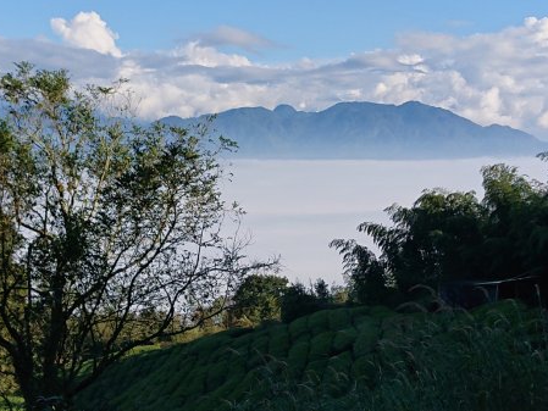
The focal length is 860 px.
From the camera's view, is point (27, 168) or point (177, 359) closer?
point (27, 168)

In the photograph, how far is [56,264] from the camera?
578 inches

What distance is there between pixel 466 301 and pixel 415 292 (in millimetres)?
3857

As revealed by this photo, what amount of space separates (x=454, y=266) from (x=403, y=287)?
1.90 metres

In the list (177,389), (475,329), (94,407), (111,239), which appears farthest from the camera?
(177,389)

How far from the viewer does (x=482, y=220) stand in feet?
78.6

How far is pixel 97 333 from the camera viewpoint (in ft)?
51.1

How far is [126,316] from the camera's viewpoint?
50.3ft

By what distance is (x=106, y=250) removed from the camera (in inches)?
590

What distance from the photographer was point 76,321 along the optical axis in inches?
600

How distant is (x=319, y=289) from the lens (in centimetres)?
2736

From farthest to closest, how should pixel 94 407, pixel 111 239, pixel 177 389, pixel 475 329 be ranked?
pixel 177 389 > pixel 111 239 > pixel 94 407 > pixel 475 329

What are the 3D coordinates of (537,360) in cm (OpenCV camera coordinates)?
(197, 116, 643)

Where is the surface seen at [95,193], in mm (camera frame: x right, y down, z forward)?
(-3196, -219, 15269)

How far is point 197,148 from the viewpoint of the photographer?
15.7m

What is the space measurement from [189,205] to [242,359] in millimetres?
6486

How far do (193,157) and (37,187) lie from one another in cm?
283

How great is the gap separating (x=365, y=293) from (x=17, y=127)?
44.8 feet

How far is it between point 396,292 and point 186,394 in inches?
321

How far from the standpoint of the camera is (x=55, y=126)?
15.7m

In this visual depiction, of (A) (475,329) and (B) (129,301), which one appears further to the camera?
(B) (129,301)

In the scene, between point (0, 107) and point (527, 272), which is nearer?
point (0, 107)

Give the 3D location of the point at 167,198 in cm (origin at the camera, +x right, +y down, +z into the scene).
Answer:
(-193, -13, 1547)
